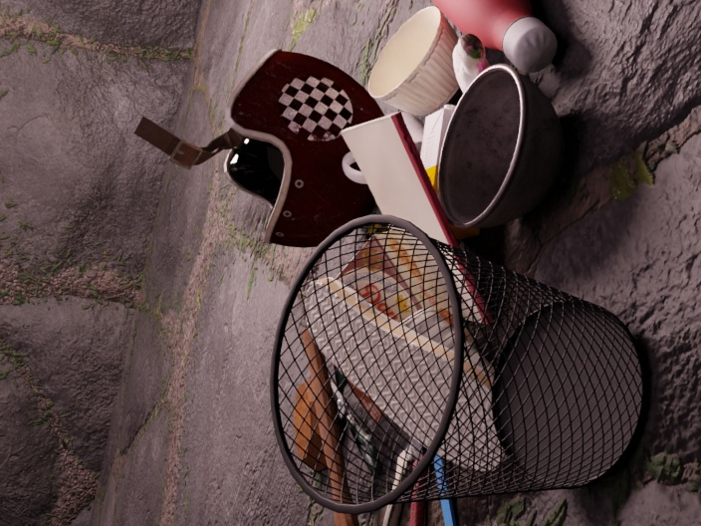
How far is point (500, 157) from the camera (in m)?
0.78
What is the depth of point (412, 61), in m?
0.97
